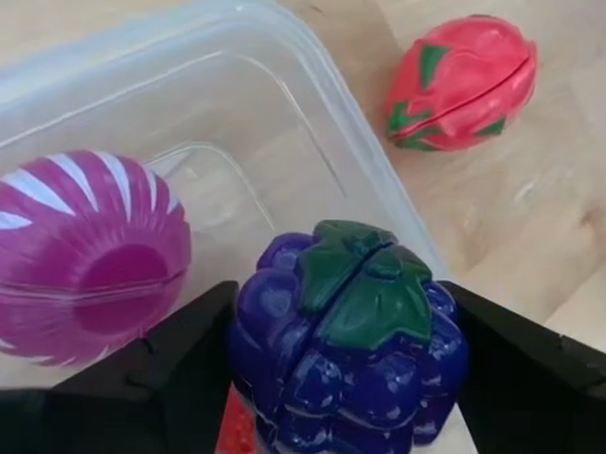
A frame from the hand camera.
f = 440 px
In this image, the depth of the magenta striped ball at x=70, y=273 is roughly nine centimetres.
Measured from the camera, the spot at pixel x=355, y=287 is seven centimetres away.
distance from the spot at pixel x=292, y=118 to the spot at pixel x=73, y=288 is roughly ten centimetres
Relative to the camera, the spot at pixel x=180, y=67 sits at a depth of fifteen centimetres.
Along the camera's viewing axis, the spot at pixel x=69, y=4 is fourteen centimetres out.
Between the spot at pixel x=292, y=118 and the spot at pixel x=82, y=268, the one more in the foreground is the spot at pixel x=82, y=268.
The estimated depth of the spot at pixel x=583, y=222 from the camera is twenty-three centimetres.
